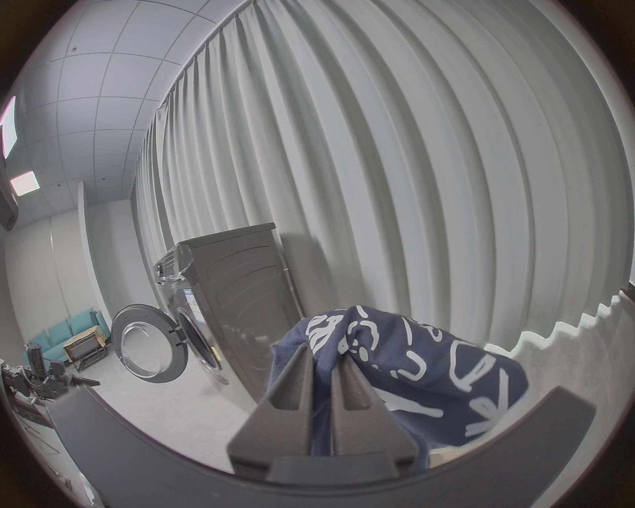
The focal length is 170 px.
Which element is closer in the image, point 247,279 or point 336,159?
point 247,279

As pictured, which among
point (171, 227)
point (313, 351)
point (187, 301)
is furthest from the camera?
point (171, 227)

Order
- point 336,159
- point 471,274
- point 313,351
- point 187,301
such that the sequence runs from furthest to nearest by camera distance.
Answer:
point 336,159 > point 471,274 > point 187,301 > point 313,351

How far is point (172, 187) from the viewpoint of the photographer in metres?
1.290

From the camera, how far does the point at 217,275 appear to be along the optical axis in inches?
18.87

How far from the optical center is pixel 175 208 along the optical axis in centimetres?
132.9

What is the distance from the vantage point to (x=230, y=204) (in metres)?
1.006

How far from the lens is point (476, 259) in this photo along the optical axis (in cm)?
50.4

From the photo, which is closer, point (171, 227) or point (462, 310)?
point (462, 310)

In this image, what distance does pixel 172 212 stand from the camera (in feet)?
4.504

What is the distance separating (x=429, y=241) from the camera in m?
0.563

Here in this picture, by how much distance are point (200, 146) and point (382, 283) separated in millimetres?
1545

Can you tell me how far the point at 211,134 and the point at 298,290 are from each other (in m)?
1.203

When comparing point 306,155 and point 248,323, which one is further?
point 306,155

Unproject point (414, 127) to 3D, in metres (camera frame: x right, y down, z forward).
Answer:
(0.356, -0.469, 0.493)

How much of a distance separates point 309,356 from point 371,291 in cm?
77.2

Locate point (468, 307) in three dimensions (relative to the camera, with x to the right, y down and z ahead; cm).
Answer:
(63.4, 22.4, 55.9)

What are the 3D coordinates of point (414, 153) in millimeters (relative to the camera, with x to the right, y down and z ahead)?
(348, -361, 514)

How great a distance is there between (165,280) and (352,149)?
88.1 centimetres

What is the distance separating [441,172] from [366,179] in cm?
28.8

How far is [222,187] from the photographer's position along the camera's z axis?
0.990 meters

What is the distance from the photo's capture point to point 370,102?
518 mm

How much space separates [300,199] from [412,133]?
0.578 meters
